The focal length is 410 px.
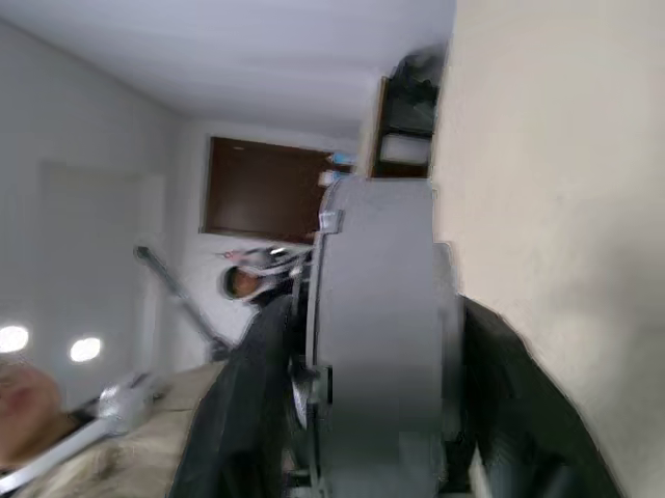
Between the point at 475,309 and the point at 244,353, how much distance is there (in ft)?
0.15

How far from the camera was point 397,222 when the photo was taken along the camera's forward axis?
8.8cm

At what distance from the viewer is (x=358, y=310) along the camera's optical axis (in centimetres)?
7.7

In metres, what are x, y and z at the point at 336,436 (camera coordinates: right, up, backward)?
(0.002, -0.034, -0.074)

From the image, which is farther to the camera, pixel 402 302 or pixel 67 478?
pixel 67 478

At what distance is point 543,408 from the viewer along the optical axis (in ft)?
0.21

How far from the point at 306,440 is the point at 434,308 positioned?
0.113ft

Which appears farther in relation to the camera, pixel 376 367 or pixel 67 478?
pixel 67 478

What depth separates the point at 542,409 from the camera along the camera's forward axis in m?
0.06

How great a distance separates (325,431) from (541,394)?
0.04m

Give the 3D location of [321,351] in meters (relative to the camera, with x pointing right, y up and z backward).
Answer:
(-0.001, -0.019, -0.076)

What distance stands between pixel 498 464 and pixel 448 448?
1.3 cm

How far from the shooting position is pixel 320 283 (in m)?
0.08

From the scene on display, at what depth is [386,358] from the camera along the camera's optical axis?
0.07 metres

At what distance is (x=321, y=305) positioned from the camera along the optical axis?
0.08 metres

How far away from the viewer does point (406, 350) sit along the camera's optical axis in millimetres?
73

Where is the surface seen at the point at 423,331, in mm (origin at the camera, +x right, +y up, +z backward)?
(18, -15, -74)

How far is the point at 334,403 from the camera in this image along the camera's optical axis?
0.07 meters

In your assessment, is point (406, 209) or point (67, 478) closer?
point (406, 209)
